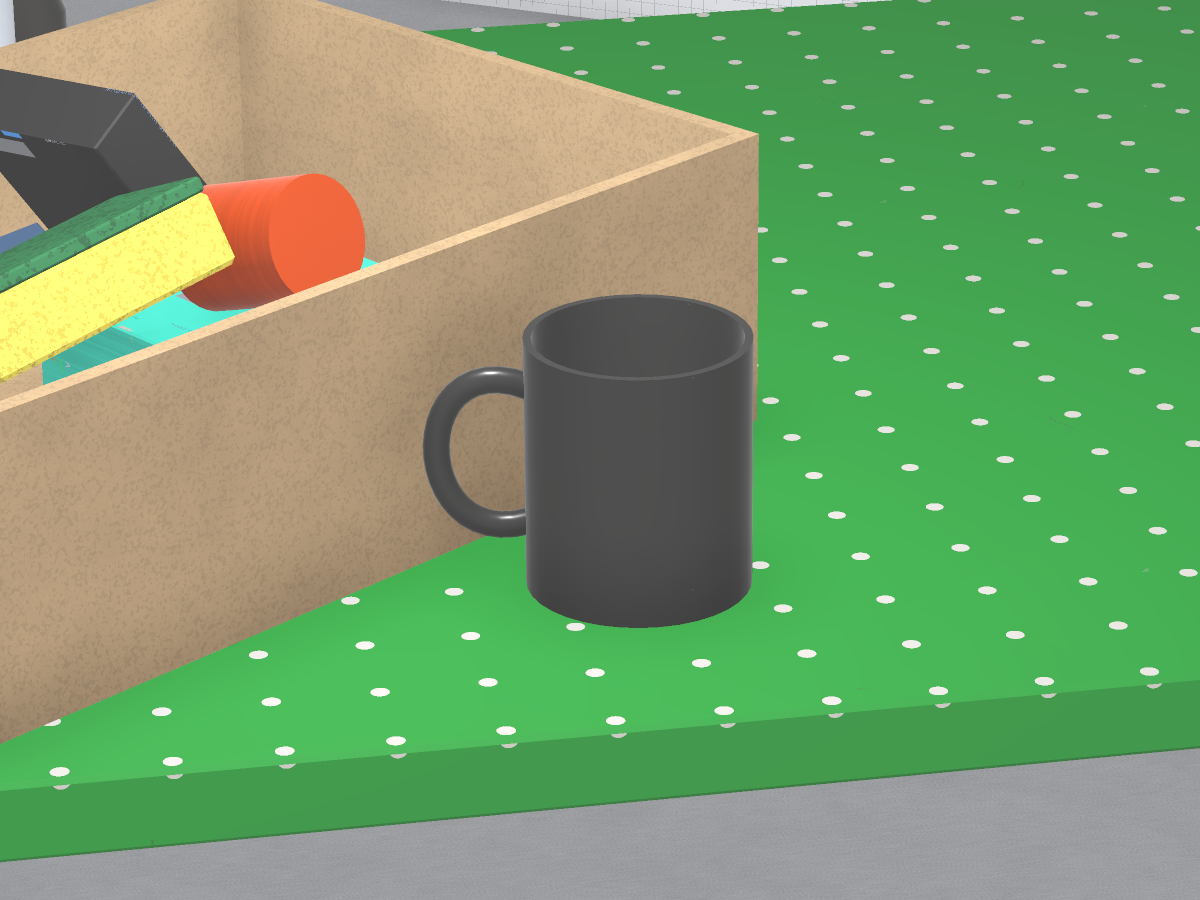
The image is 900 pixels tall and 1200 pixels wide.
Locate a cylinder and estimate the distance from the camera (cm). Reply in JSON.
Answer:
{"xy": [280, 239], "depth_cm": 170.5}

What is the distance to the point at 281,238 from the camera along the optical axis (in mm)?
1705

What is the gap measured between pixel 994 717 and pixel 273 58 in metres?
0.52

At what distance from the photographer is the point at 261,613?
5.356 feet

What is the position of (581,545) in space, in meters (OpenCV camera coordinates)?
(-0.007, 0.034, 1.629)

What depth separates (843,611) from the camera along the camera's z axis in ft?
5.40

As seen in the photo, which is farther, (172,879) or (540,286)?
(172,879)

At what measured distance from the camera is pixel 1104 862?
3444mm

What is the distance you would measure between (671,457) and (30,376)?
0.35m

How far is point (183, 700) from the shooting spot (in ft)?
5.20

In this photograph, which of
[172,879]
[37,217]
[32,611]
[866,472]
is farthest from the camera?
[172,879]

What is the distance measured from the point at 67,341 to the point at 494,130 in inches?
10.60

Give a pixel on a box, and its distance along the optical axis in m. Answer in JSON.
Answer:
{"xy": [79, 145], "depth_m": 1.762}

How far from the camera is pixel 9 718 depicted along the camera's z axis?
1556 mm

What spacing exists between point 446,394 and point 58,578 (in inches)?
6.61

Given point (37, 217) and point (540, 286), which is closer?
point (540, 286)

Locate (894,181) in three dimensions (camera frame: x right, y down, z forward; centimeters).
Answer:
(13.3, -12.1, 206.3)

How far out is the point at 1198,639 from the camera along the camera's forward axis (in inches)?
63.92

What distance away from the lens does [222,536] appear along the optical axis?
160.7 centimetres
